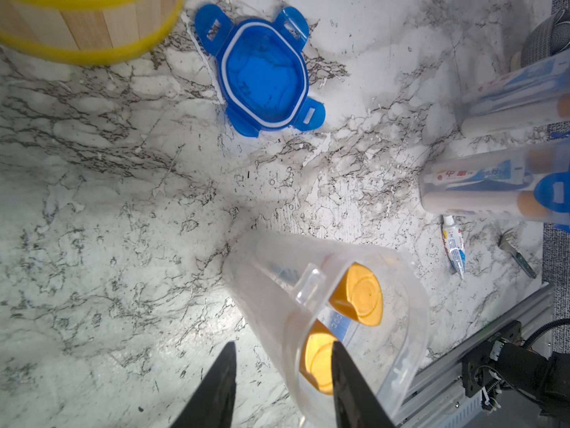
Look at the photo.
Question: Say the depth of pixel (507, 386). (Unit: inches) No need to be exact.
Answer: Approx. 19 in

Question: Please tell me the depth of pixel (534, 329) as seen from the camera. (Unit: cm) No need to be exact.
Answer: Approx. 55 cm

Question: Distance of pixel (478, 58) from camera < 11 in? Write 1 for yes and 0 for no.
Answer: 0

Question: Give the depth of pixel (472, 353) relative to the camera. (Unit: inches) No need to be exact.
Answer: Approx. 16 in

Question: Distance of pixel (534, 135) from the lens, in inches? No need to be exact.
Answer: Approx. 19 in

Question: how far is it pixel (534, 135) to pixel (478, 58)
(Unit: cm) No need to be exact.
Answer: Approx. 25 cm

